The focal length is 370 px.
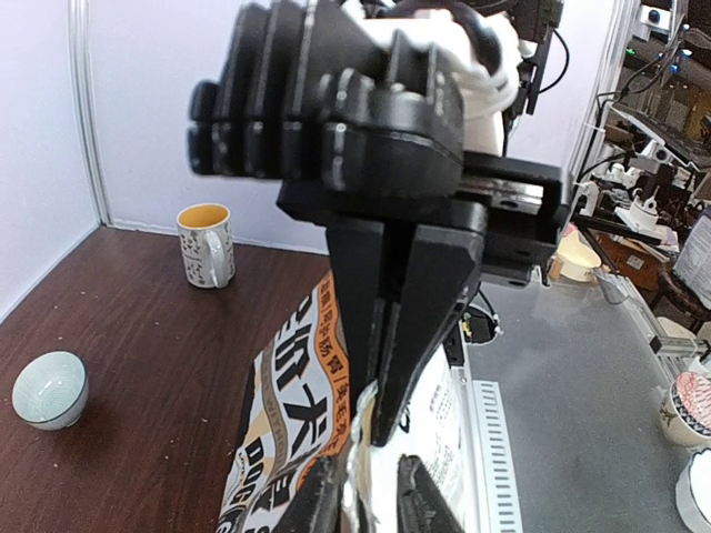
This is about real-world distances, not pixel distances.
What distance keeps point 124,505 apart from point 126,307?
0.34 meters

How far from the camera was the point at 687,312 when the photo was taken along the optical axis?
1016 millimetres

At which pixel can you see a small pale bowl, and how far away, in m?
[50, 389], 0.346 m

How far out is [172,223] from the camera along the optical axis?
0.75 meters

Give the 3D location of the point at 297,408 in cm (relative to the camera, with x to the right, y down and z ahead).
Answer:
(-4.3, 8.1, 22.1)

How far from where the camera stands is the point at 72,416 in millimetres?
320

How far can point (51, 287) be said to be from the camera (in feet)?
1.75

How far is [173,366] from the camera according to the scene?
45.5 cm

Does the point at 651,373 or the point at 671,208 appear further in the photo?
the point at 671,208

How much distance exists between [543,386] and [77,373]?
63.9 cm

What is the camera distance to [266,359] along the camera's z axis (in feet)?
0.87

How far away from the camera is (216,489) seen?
0.33 m

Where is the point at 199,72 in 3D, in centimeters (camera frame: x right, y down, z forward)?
(-30.8, -38.0, 57.7)

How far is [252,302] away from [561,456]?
19.96 inches

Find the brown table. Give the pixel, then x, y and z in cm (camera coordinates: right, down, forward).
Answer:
(133, 333), at (-35.0, 8.4, 48.8)

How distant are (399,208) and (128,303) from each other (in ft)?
1.94

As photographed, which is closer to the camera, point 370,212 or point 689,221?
point 370,212

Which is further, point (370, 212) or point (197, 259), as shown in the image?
point (197, 259)

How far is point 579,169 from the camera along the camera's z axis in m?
0.61

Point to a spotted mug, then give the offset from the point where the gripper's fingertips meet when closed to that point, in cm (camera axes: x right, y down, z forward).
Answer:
(206, 244), offset (-24.2, -10.3, 43.7)
